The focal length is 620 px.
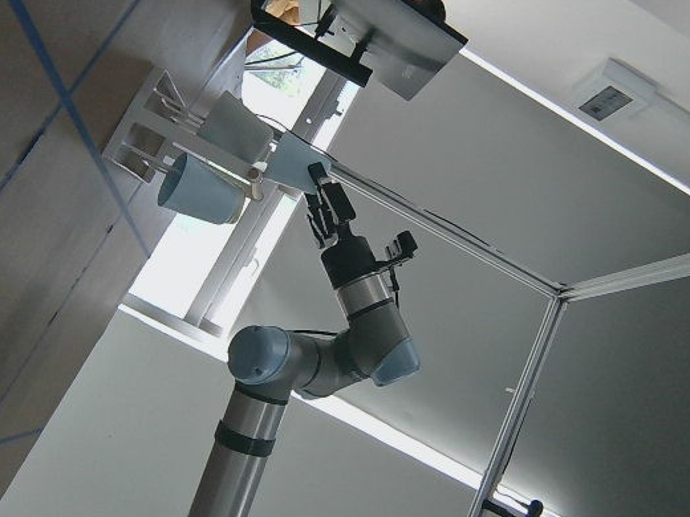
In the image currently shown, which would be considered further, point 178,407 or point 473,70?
point 473,70

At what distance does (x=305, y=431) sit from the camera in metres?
2.465

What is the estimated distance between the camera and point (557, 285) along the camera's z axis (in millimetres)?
1509

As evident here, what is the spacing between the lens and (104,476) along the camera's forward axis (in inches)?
91.46

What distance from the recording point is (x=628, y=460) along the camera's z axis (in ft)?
9.243

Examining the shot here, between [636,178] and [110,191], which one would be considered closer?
[110,191]

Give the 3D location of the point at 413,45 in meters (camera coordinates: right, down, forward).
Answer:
(0.125, -0.389, 1.119)

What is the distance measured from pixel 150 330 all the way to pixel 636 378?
86.49 inches

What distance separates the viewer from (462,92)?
2.904 metres

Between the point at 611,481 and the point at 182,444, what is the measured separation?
1905 millimetres

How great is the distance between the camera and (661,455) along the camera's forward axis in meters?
2.851

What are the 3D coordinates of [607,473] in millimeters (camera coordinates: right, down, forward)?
(1201, 989, 2790)

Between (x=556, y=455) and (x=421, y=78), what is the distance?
83.27 inches

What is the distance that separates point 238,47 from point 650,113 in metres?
2.133

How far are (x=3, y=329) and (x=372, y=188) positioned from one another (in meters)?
0.886

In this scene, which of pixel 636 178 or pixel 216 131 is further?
pixel 636 178

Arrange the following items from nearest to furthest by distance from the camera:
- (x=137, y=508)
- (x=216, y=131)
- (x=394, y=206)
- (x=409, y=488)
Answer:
(x=216, y=131) → (x=394, y=206) → (x=137, y=508) → (x=409, y=488)

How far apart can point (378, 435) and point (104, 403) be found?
106.9 cm

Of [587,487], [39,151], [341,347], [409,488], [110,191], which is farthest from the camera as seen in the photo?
[587,487]

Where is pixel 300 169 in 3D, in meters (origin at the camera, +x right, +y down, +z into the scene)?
(-0.065, -0.131, 0.903)

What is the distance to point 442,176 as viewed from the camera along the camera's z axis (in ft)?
9.338

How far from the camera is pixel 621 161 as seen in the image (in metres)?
2.976

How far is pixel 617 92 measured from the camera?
250.2 centimetres
